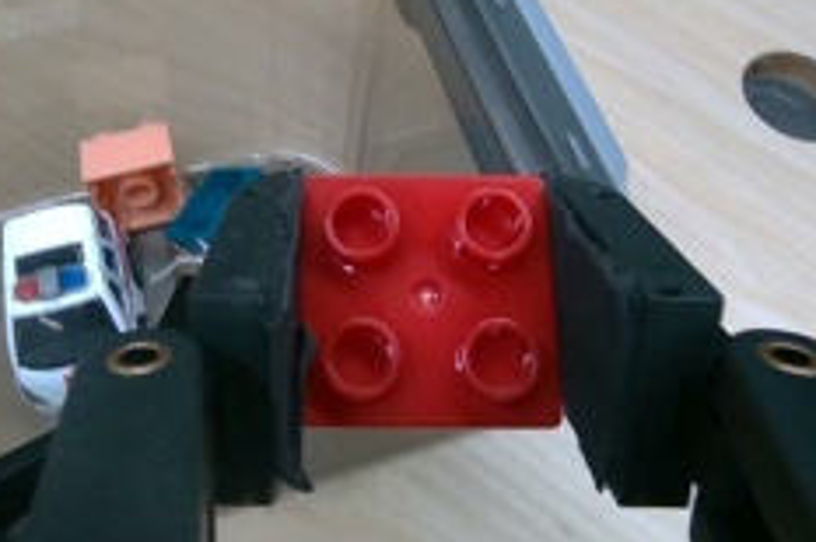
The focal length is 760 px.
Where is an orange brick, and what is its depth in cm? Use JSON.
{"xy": [134, 173], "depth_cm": 26.8}
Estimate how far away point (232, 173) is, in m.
0.277
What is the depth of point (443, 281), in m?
0.096
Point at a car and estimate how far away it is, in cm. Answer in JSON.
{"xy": [64, 295], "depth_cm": 23.0}
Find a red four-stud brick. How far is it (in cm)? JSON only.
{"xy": [429, 295], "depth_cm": 9.6}
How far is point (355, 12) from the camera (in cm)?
24.0
